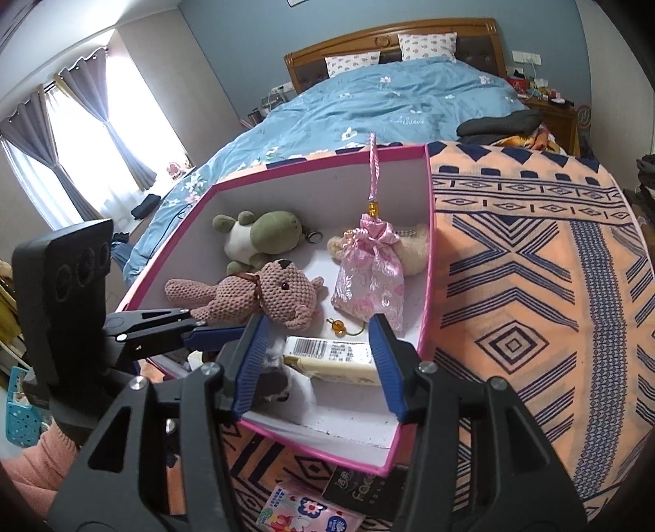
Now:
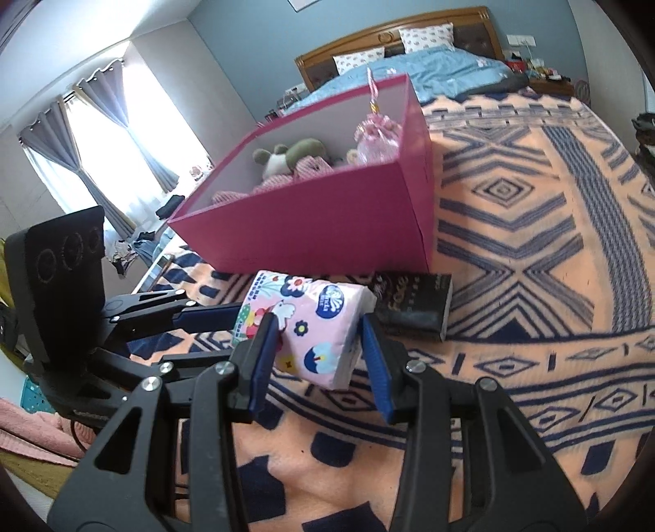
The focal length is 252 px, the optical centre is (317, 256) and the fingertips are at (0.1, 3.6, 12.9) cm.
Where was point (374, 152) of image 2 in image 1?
[364, 277]
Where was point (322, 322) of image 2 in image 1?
out of view
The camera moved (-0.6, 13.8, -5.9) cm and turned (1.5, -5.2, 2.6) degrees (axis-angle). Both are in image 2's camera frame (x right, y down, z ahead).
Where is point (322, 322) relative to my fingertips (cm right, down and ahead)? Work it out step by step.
Same point in image 1: out of view, so can't triangulate
Depth by eye ≈ 11.3 cm
Right of the camera = (x - centre x) × depth / focal length = (322 - 317) × 11.3 / 252 = 0.2 cm
Down from the camera = (y - centre y) × depth / focal length = (322 - 256) × 11.3 / 252 = 3.0 cm
From the fingertips = (right, down, depth) - fingertips = (0.2, 3.0, 11.3) - (0.1, 3.6, 12.9) = (0.1, -0.6, -1.6) cm
Between the fingers? maybe
